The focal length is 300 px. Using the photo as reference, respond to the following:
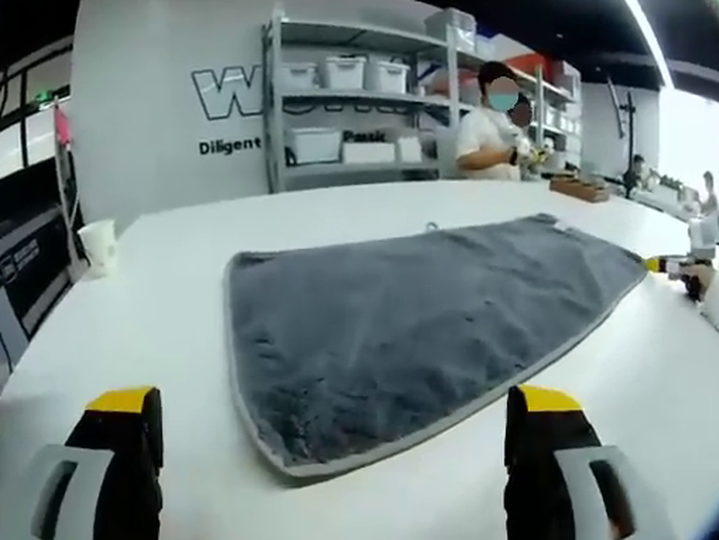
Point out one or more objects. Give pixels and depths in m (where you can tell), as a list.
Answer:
- grey towel (410, 324): 0.270 m
- white paper cup (99, 246): 0.351 m
- white table (466, 515)

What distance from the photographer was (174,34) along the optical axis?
1.531 meters

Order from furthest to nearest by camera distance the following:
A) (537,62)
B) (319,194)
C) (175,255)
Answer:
(537,62), (319,194), (175,255)

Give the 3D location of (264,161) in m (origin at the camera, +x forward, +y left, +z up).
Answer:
(2.368, 0.802, 0.929)

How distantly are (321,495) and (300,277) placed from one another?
10.04 inches

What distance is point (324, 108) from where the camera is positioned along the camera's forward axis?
2403mm

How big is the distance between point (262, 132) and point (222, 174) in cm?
49.6

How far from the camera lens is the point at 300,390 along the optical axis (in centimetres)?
19.8

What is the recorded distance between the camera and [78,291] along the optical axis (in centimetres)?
31.6

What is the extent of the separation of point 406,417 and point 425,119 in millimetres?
3181

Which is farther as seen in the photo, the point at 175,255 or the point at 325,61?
the point at 325,61

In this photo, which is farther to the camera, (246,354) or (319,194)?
(319,194)

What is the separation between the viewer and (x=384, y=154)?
7.882ft

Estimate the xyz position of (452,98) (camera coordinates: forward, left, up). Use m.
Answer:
(2.149, -0.820, 1.427)

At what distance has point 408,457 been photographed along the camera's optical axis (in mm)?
161

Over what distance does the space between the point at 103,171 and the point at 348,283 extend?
8.449 feet

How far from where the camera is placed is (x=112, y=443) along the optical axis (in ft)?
0.196

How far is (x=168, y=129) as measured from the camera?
187.9 cm
